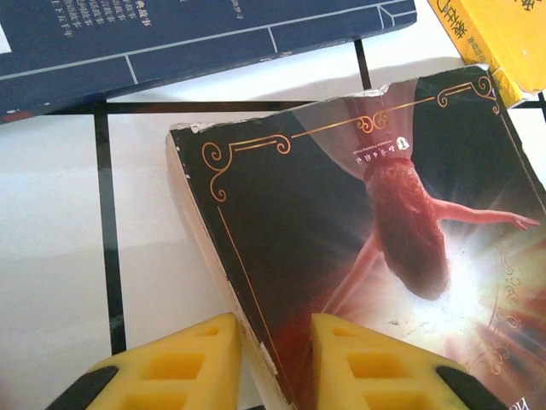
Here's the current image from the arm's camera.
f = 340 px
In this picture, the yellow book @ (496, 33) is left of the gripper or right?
right

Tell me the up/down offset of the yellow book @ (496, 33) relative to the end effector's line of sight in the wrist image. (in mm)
75 millimeters up

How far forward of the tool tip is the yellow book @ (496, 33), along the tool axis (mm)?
~98 millimeters

